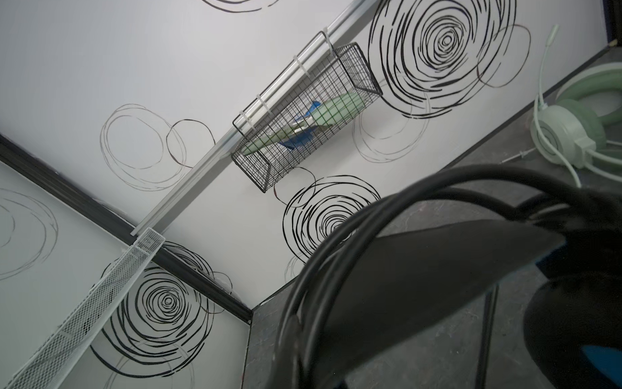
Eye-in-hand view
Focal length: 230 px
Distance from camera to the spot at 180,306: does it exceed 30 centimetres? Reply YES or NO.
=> YES
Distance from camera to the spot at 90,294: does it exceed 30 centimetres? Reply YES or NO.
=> YES
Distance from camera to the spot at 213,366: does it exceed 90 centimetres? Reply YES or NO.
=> NO
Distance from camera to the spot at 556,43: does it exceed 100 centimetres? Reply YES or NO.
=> NO
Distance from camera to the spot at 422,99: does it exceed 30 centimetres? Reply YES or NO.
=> YES
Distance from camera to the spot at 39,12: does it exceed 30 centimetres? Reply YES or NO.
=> YES
